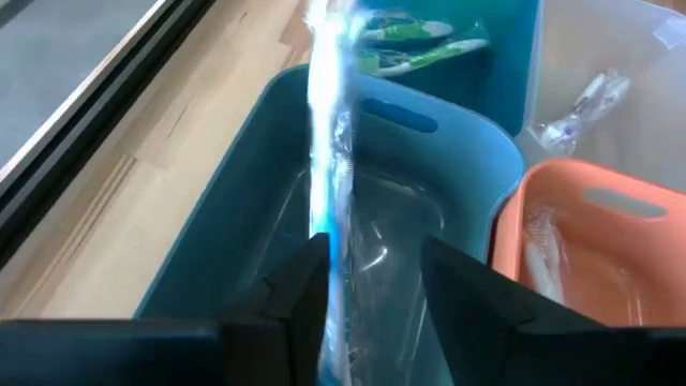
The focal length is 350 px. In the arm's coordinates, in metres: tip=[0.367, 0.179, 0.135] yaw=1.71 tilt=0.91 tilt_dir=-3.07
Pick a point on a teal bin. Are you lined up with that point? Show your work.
Teal bin: at (440, 164)
Going straight down, the gripper lands at: (346, 326)
Error right in the image: about 0.058 m
Error up in the image: about 0.094 m
Image right, in the arm's axes = (cos(yaw), sin(yaw)) = (cos(1.71), sin(1.71)) = (-0.139, 0.990)
Image up, in the arm's axes = (-sin(yaw), cos(yaw)) = (-0.990, -0.139)
Move = error right * image right + error up * image up = 0.058 * (-0.139, 0.990) + 0.094 * (-0.990, -0.139) = (-0.101, 0.044) m
Goal = tip + move = (0.367, 0.179) + (-0.101, 0.044) = (0.266, 0.223) m
Length of the move = sqrt((-0.101)^2 + 0.044^2) = 0.110 m
Lined up (within 0.02 m)? 0.110 >= 0.02, so no
